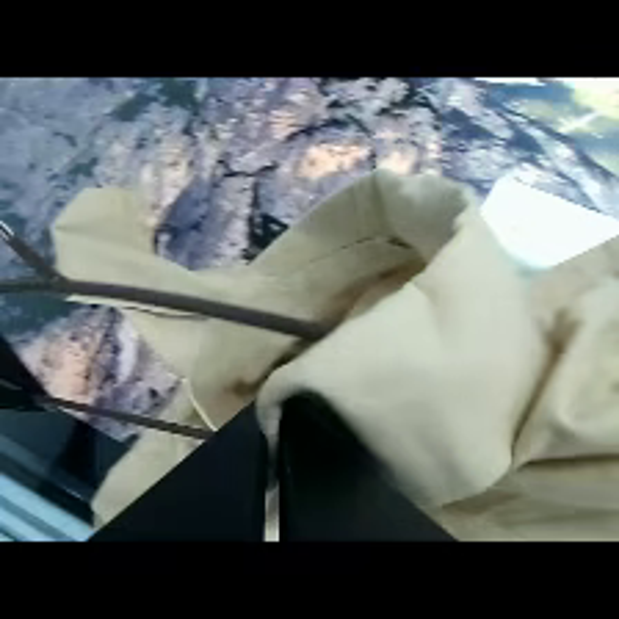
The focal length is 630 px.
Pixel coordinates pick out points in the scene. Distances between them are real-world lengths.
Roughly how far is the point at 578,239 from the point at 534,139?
8.6 cm

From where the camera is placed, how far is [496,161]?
1.608 feet

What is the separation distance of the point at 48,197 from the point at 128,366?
0.588 feet

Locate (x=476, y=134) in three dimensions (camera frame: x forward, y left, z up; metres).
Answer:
(0.497, -0.163, 0.164)

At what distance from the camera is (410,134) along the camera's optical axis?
1.668ft

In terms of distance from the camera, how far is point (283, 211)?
0.521 m

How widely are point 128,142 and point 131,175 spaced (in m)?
0.033

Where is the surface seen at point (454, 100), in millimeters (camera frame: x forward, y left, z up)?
(507, -148, 194)

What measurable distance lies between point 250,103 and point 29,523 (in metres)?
0.402

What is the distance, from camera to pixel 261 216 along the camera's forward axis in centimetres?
52.5

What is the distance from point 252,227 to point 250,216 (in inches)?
0.40

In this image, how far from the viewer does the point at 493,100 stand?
1.634 ft

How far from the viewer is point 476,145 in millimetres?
495

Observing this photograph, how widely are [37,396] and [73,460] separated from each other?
2.50 inches

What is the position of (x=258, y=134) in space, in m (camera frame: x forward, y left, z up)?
(0.540, 0.009, 0.178)

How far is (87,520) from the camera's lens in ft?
1.690

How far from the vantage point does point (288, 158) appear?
529 mm

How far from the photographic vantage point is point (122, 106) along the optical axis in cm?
57.6
